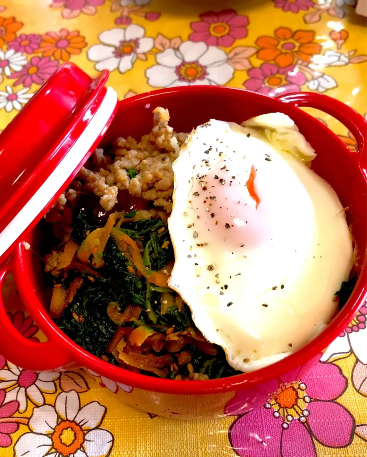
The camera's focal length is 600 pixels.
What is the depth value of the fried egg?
0.26 m
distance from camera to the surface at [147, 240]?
0.27 m
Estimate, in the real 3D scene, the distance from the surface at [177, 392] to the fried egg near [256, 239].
0.07 m
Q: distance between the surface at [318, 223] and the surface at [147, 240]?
0.08 m
